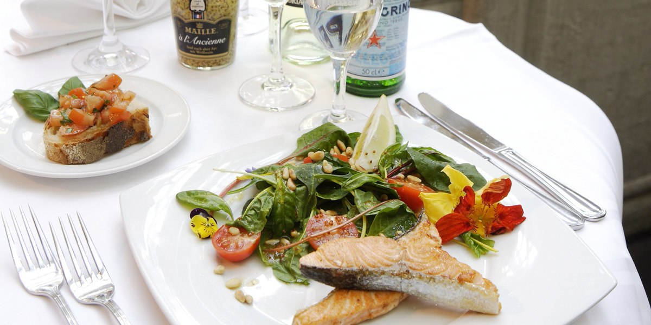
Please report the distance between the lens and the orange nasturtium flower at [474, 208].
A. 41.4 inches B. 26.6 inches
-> B
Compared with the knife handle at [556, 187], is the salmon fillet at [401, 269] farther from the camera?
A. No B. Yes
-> A
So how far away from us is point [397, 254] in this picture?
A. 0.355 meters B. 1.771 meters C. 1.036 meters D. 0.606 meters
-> D
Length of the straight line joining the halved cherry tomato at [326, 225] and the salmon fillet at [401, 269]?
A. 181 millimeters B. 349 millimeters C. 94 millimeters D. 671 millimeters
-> C
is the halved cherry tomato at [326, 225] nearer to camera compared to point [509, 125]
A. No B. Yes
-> B
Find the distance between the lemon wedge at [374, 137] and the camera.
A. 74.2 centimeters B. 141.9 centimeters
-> A
